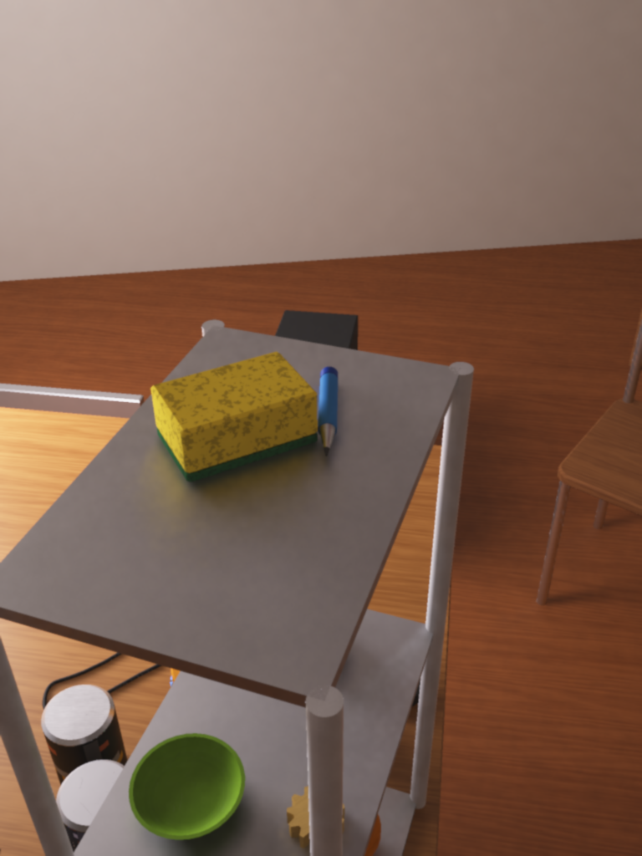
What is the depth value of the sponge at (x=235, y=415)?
509 mm

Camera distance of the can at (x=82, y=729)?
890 mm

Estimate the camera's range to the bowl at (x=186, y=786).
650 mm

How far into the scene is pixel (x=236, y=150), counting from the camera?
3796 mm

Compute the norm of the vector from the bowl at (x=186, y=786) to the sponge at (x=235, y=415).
311 mm

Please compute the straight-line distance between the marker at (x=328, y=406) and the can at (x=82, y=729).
520 mm

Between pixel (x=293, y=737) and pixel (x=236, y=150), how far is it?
3443 mm

